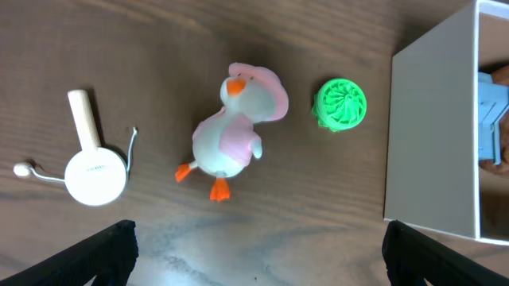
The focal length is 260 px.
Prompt: Placing a thin print of this photo face down on a lightbox and looking down through the paper, which side would the box located at [448, 198] appear on: left or right?
Response: left

Prompt: If the pink-white toy located at [227, 141] and the round green ribbed toy located at [339, 106] got mixed up and traded places, where would the pink-white toy located at [227, 141] sit relative to the round green ribbed toy located at [339, 106] afterward, left or right?
Response: right

Prompt: After a horizontal flip of the picture, would the pink-white toy located at [227, 141] sit further to the right or left than the round green ribbed toy located at [339, 106]?
Response: right

